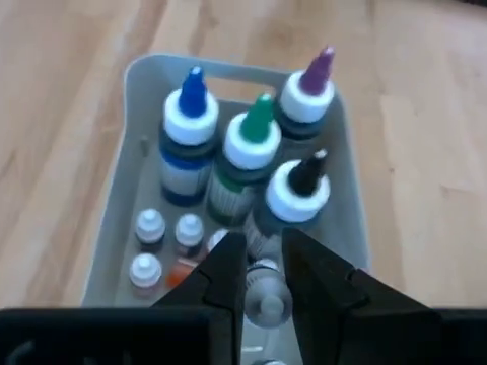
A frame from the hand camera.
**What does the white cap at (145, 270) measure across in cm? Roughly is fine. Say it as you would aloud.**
two centimetres

